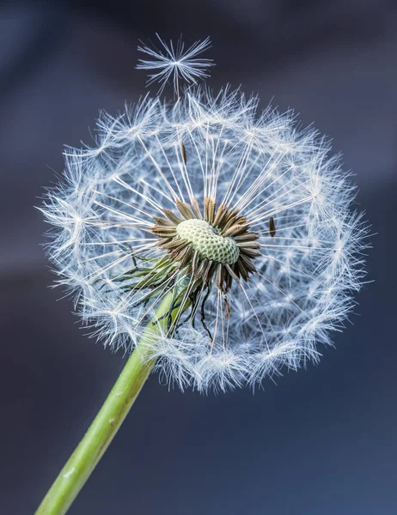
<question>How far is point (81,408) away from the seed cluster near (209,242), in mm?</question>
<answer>44 mm</answer>
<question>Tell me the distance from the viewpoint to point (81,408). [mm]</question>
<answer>140 mm</answer>
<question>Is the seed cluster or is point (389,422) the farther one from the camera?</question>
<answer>Point (389,422)</answer>
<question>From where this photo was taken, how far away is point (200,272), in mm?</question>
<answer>112 mm</answer>
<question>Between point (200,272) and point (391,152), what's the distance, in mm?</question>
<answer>50 mm</answer>
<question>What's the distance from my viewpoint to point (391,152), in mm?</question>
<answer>144 mm</answer>
